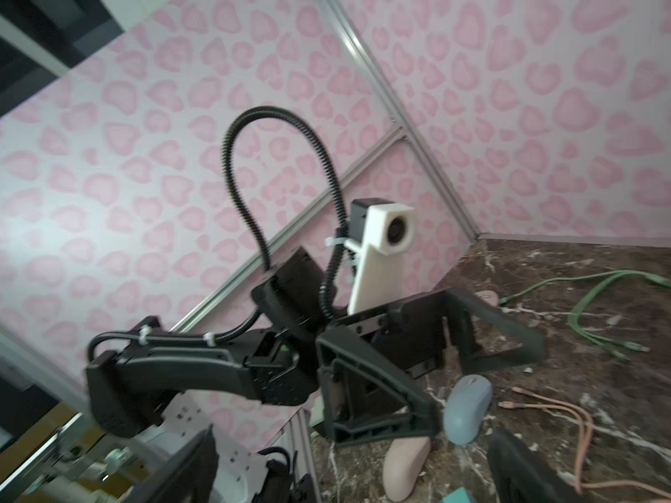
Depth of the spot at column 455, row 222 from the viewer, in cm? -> 89.2 centimeters
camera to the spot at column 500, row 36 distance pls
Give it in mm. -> 473 millimeters
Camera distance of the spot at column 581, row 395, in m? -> 0.365 meters
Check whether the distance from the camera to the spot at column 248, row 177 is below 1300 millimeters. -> yes
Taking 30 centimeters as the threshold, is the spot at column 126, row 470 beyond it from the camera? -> yes
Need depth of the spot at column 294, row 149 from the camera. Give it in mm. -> 763 millimeters
